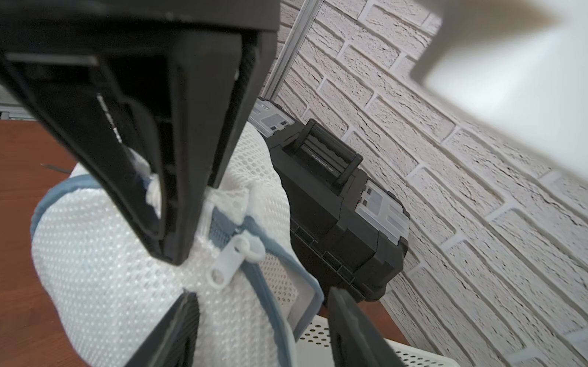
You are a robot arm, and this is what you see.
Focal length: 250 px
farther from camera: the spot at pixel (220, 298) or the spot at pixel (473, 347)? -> The spot at pixel (473, 347)
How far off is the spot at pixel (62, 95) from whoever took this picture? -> 0.060 m
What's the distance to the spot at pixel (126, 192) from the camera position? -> 0.078 m
